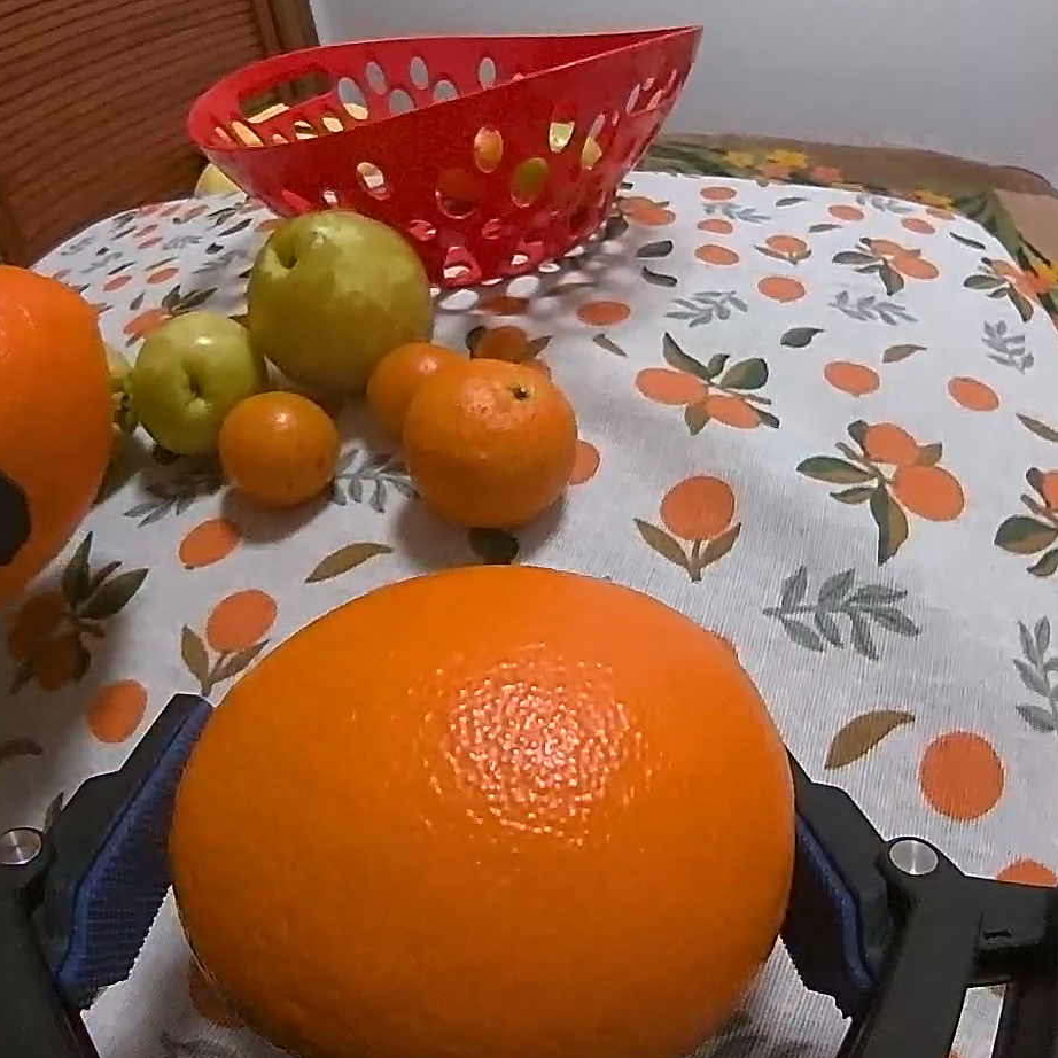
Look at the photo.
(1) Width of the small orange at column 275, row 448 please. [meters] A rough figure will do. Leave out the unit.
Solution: 0.04
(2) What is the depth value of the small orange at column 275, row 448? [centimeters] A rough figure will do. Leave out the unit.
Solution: 20
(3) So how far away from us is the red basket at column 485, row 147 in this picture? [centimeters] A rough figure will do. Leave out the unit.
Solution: 23
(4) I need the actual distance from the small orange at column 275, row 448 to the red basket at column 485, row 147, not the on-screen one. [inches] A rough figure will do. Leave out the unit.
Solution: 5
